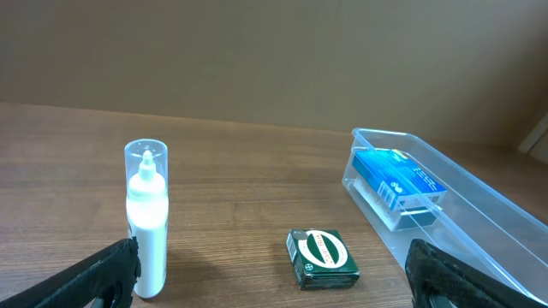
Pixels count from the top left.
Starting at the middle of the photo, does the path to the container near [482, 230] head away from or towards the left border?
away from
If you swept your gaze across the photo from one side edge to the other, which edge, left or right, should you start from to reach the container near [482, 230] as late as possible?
left
